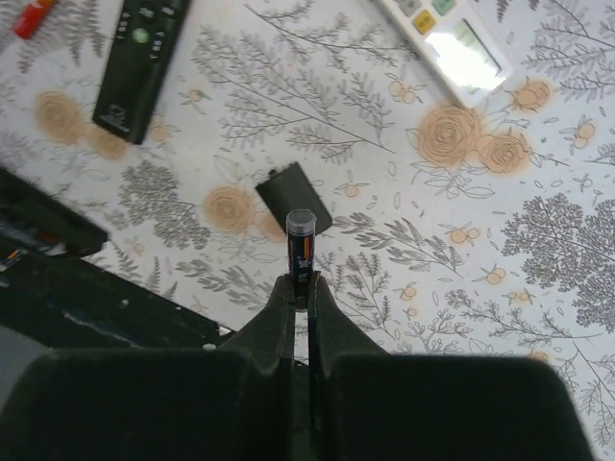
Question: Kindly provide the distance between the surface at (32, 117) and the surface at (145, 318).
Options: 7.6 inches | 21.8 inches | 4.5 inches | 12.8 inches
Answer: 7.6 inches

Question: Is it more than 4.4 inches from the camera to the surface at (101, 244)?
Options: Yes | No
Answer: Yes

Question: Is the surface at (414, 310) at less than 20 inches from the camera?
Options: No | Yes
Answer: Yes

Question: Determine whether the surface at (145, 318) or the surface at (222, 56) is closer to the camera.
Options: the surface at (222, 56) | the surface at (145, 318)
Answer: the surface at (222, 56)

